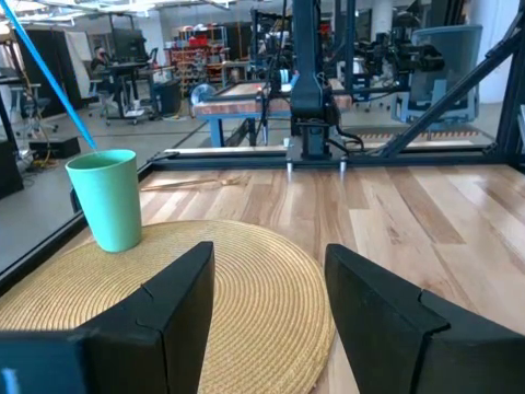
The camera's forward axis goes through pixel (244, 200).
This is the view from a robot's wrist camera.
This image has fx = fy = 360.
Query: The camera defines the axes x forward, y right, z down. What's the position of the cup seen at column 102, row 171 relative to it in mm?
Result: (416, -167, -34)
